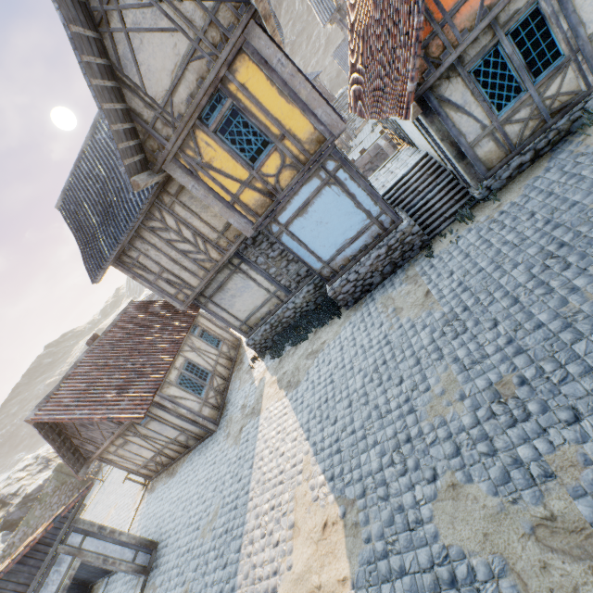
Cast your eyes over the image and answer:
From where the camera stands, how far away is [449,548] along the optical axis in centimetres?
417

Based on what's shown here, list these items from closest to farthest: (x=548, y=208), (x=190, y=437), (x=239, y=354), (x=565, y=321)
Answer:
1. (x=565, y=321)
2. (x=548, y=208)
3. (x=190, y=437)
4. (x=239, y=354)

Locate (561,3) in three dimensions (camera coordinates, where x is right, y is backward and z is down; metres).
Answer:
(5.30, -5.92, -5.86)

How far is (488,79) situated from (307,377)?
353 inches

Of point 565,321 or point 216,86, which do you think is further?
point 216,86

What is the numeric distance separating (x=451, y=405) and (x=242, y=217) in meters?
7.02

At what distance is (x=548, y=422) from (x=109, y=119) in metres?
9.88

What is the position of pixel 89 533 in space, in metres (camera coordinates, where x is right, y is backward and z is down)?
(-6.60, -9.45, 7.55)

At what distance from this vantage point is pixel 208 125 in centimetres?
752

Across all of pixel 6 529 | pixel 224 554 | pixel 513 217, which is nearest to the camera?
pixel 513 217

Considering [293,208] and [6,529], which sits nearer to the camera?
[293,208]

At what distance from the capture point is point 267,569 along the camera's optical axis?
6328mm

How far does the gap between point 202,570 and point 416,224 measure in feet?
36.4

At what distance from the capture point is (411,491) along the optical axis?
16.4 feet

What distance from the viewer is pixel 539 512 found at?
145 inches

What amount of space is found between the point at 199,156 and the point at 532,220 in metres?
8.09

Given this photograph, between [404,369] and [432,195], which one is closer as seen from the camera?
[404,369]

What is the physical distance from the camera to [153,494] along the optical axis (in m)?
13.6

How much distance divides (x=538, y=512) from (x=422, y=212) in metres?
7.52

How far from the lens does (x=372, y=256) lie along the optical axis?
902 cm

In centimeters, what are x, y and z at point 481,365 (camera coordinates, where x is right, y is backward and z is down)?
(335, -538, 125)

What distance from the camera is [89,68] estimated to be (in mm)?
6152

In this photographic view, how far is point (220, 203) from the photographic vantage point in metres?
8.58
